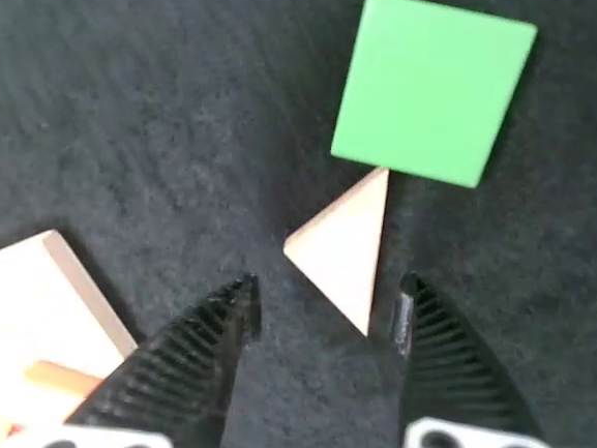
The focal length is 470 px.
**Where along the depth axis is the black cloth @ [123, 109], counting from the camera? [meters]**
The black cloth @ [123, 109] sits about 0.117 meters away.

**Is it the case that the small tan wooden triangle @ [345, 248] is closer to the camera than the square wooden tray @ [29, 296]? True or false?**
True.

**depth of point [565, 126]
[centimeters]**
11.0 centimeters, roughly.

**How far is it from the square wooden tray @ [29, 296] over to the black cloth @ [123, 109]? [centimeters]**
Somewhere around 6.9 centimeters.

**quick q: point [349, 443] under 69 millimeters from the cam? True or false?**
False.

